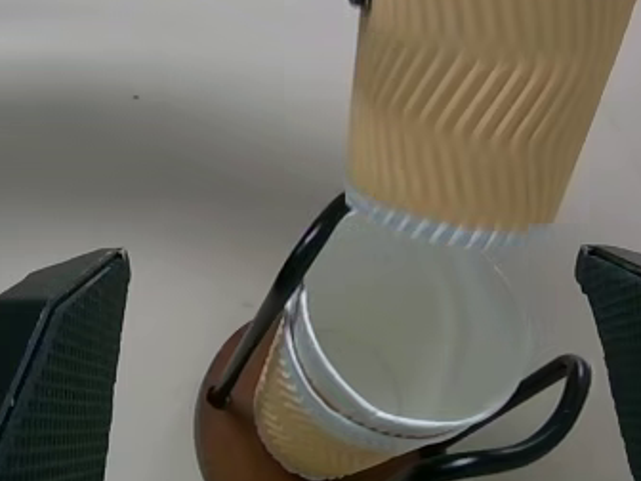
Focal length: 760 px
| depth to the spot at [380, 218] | 17.0 cm |
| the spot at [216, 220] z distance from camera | 35.5 cm |
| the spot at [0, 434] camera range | 6.2 cm |
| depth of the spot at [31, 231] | 32.5 cm |
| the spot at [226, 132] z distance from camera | 38.2 cm |
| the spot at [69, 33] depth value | 38.4 cm |
